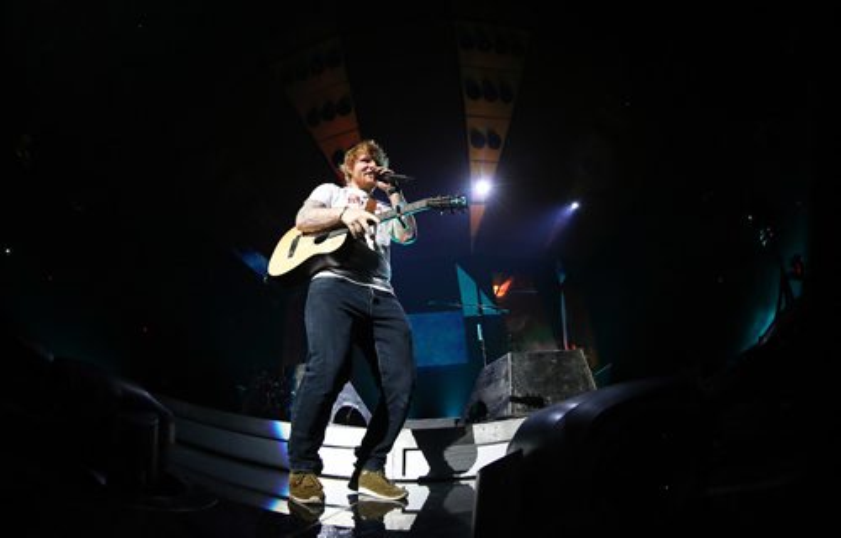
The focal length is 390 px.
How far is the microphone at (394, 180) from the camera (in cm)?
201.6
